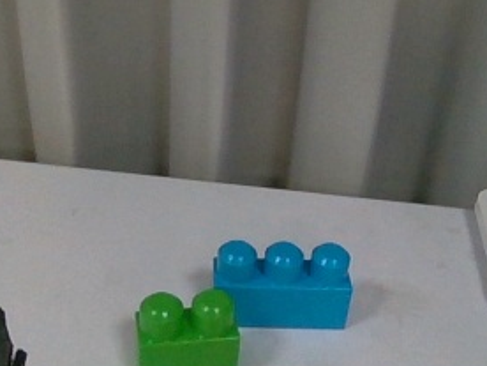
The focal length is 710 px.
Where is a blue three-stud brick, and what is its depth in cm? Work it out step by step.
Location: (283, 289)
Edges: (213, 283), (351, 286)
Size in the image = sqrt((351 - 213)^2 + (286 - 283)^2) = 138 px
Real size: about 9.5 cm
Depth = focal length * real size / size in the image = 710 * 9.5 / 138 = 48.9 cm
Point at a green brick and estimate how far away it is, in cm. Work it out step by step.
Location: (187, 345)
Edges: (139, 340), (239, 333)
Size in the image = sqrt((239 - 139)^2 + (340 - 333)^2) = 100 px
Real size: about 6.3 cm
Depth = focal length * real size / size in the image = 710 * 6.3 / 100 = 44.7 cm
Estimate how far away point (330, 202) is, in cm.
66.4
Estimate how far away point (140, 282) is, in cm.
54.2
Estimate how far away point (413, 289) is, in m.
0.557
